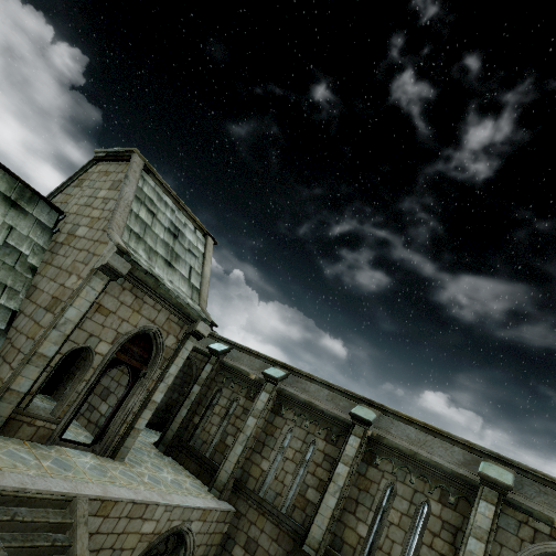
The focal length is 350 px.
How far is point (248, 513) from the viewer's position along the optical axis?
11509 mm

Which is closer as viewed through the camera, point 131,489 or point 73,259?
point 131,489

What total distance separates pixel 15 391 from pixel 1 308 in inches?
94.6

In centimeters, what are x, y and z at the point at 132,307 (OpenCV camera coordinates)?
(-404, 83, 970)

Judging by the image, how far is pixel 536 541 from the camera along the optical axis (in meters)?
8.42

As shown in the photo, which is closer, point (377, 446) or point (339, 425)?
point (377, 446)

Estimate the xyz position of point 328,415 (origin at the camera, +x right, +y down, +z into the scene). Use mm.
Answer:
(1712, 4751, 12003)

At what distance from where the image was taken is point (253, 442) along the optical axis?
12.7m

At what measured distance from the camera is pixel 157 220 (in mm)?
11425

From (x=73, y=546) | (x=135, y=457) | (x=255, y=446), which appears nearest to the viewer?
(x=73, y=546)

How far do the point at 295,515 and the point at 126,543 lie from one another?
204 inches

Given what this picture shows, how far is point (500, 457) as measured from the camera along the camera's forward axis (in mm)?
9587

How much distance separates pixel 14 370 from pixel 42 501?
284 centimetres

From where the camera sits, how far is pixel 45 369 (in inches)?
321

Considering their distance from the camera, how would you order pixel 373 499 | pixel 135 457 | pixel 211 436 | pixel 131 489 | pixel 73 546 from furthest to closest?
pixel 211 436 > pixel 135 457 > pixel 373 499 > pixel 131 489 > pixel 73 546

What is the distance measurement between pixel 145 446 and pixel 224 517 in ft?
13.9

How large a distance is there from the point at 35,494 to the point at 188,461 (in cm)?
785

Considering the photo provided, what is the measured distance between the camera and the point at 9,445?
7417mm

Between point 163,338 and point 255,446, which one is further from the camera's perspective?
point 255,446

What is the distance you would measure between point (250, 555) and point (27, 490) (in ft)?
25.4

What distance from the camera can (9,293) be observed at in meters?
9.03

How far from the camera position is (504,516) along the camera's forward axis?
8.88 meters

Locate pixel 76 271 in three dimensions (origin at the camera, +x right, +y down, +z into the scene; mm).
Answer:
(-5175, -135, 8950)
